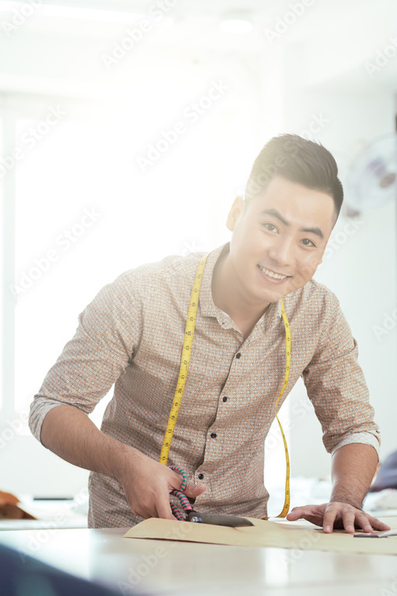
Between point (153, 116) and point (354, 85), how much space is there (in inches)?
52.3

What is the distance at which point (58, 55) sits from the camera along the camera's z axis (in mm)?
5118

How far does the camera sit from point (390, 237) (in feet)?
16.9

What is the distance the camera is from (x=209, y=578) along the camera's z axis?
86cm

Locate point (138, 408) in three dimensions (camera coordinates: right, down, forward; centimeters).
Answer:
(-12, 21, 169)

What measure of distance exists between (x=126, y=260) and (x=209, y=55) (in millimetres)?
1373

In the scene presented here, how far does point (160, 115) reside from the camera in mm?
5587

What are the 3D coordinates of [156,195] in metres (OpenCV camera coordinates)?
(-0.27, -0.66, 5.54)

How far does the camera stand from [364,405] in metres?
1.76

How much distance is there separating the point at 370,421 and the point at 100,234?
12.6ft

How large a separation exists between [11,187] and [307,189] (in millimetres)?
3941

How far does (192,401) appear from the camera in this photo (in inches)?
64.9

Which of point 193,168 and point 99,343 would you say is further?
point 193,168

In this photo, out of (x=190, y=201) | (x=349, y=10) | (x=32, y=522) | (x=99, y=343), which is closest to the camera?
(x=99, y=343)

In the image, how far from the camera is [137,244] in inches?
216

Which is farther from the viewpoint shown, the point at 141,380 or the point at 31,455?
the point at 31,455

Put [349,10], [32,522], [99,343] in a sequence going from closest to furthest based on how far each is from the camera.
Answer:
[99,343] < [32,522] < [349,10]

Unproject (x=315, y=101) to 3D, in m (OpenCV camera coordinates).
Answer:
(0.70, -1.17, 5.16)

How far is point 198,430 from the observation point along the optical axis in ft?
5.48

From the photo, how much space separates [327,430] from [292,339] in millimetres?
210

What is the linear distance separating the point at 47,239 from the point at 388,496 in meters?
2.85

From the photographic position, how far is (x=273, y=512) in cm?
325

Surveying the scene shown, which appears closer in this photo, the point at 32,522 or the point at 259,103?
the point at 32,522
